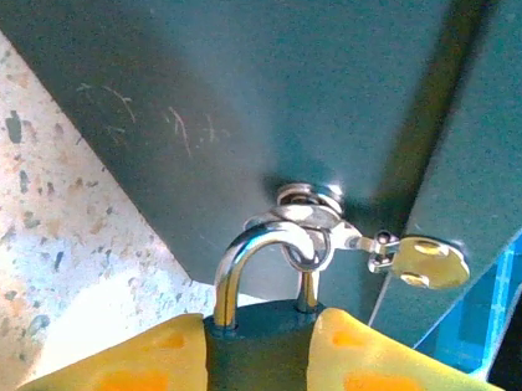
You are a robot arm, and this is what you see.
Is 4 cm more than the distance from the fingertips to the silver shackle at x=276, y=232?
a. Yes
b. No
a

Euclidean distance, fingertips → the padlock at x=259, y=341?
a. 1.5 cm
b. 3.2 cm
a

